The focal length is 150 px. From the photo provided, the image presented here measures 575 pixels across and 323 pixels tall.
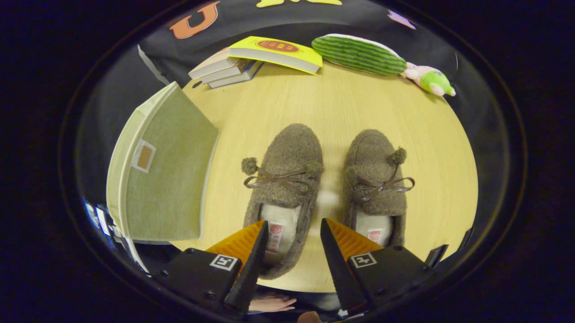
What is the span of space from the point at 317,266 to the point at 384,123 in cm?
32.3

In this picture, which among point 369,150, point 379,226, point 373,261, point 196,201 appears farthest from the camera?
point 196,201

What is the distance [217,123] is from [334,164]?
287 millimetres

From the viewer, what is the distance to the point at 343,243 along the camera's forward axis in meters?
0.093

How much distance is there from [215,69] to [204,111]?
0.485 ft

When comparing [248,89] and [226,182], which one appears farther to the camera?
[248,89]

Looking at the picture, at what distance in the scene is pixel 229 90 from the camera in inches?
13.87

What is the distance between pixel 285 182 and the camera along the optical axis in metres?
0.149

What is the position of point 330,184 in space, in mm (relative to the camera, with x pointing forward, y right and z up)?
(223, 59, -31)

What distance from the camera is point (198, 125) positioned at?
22.9 centimetres

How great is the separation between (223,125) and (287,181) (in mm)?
255

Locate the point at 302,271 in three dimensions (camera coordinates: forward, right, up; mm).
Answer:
(183, 16, -197)

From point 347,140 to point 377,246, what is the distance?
206mm

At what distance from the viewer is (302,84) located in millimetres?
310

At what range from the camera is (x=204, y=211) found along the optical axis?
242 mm

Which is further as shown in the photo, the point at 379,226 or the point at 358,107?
the point at 358,107

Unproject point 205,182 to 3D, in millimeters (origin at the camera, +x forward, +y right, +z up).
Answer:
(259, -175, -36)

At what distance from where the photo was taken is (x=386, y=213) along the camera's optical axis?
11.6cm

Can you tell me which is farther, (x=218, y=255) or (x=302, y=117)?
(x=302, y=117)

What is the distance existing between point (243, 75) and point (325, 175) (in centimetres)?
39.2

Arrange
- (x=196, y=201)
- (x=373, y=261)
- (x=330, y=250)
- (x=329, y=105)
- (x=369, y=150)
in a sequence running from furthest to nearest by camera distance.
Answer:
1. (x=329, y=105)
2. (x=196, y=201)
3. (x=369, y=150)
4. (x=330, y=250)
5. (x=373, y=261)

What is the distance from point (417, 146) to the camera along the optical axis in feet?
0.694

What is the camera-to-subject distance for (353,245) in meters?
0.087
